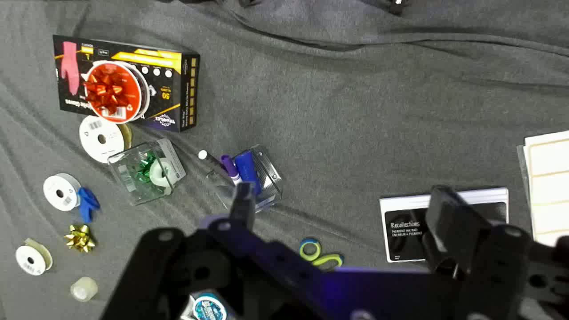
Question: Can you tell me whether the spot at pixel [502, 252] or the spot at pixel [403, 211] is closer to the camera?
Answer: spot at pixel [502, 252]

Question: Find the distance between the glove box at [186, 94] and the camera. Use inches.
Answer: 22.0

Question: Distance of the spot at pixel [512, 253] from the lens in inches?
Answer: 3.8

